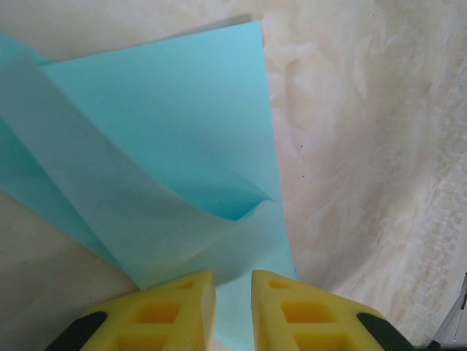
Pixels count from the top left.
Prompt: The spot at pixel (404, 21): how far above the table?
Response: Its height is 0.000m.

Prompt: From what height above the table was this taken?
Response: It's 0.065m up.

